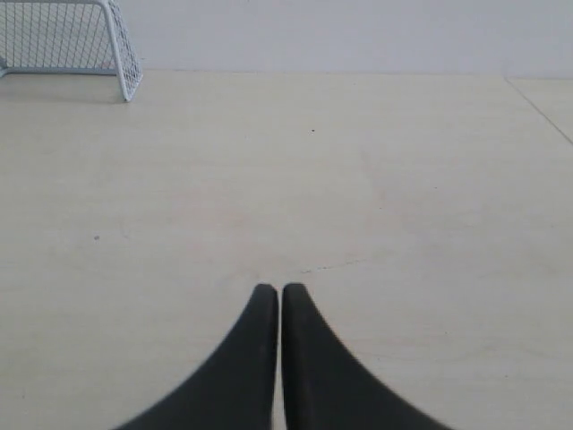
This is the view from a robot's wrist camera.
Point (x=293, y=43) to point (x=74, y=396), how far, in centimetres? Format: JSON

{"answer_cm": 51.1}

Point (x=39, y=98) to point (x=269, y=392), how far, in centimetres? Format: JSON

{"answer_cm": 60.3}

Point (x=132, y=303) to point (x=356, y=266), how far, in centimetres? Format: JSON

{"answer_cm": 17.1}

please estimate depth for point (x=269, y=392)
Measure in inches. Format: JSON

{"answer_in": 2.8}

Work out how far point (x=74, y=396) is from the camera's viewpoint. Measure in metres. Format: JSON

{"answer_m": 0.264}

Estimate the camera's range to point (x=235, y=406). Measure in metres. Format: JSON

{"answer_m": 0.063}

